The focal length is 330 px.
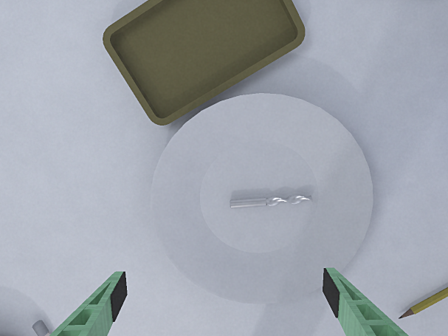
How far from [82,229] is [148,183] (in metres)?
0.08

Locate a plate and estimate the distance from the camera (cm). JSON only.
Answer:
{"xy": [260, 166], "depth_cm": 30.4}

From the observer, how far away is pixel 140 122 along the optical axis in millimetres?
300

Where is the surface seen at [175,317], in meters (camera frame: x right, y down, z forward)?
(-0.051, 0.156, 0.348)

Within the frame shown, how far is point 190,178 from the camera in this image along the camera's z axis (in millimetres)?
303

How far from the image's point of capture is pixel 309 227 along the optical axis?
0.32 meters

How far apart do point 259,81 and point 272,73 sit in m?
0.01

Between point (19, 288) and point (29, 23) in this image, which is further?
point (19, 288)

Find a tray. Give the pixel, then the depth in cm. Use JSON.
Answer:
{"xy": [200, 43], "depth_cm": 28.1}

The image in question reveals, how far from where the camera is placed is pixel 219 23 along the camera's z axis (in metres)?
0.28

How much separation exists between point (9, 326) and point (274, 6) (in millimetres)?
412

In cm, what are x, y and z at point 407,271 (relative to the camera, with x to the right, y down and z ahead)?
(18.2, 10.2, 33.1)

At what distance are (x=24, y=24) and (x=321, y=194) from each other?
0.30 metres

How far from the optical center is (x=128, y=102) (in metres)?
0.30

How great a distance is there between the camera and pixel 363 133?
29.9 centimetres

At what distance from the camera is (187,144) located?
0.29m

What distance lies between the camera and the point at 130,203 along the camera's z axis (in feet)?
1.05

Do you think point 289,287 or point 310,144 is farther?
point 289,287
